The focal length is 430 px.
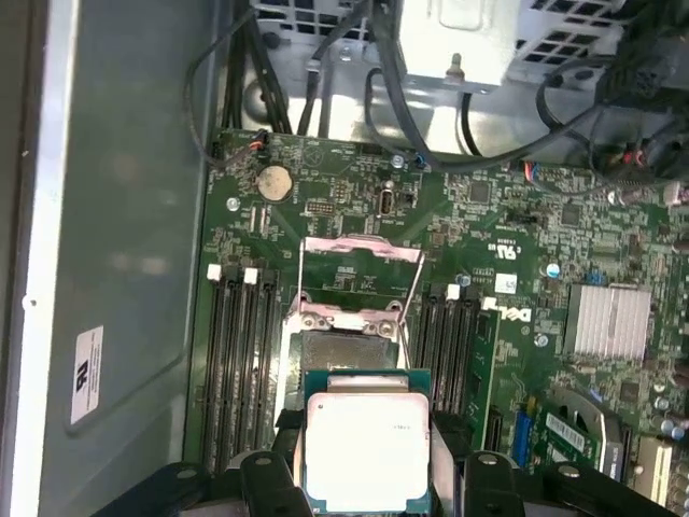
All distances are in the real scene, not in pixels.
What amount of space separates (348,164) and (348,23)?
7.7cm

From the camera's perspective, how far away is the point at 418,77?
0.176 m

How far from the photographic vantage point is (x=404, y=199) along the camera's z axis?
0.254m

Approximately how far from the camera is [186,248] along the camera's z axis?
0.238 m

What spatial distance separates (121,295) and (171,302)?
0.058 m

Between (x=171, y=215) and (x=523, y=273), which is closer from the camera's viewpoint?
(x=171, y=215)

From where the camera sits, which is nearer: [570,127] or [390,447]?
[390,447]

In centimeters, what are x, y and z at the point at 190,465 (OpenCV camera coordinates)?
(-3.8, 4.9, 10.3)

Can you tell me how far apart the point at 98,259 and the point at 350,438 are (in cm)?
10.4

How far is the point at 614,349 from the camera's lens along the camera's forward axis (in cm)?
25.4

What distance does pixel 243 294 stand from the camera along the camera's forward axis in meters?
0.252

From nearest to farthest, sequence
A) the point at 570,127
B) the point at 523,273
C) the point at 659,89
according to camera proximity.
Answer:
the point at 659,89 < the point at 570,127 < the point at 523,273

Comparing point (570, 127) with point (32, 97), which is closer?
point (32, 97)

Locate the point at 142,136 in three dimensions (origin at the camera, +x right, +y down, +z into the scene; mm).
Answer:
(-79, -50, 165)

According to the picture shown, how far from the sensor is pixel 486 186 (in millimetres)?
259

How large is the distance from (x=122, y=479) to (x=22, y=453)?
94mm

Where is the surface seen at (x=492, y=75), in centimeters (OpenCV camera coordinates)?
(6.1, -7.8, 17.4)

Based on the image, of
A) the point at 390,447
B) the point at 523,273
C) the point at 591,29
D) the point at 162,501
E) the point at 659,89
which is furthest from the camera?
the point at 523,273

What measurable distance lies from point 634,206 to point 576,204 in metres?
0.037

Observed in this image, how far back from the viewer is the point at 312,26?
24.7cm

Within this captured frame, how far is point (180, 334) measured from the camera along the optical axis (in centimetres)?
23.9

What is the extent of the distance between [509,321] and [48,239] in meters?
0.240

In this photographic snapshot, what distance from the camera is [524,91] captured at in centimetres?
27.2
